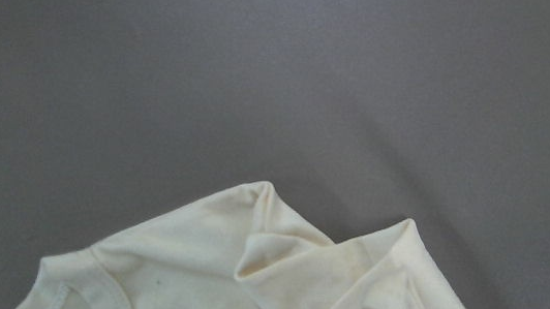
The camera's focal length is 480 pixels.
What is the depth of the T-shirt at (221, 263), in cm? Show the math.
True size ≈ 17.4 cm
Edges: (40, 263), (434, 263)
Apparent size = 434 − 40 = 394 px
Distance = focal length × true size ÷ apparent size = 480 × 17.4 ÷ 394 = 21.2 cm
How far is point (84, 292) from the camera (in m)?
0.214
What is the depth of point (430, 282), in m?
0.197
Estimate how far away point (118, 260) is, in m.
0.213
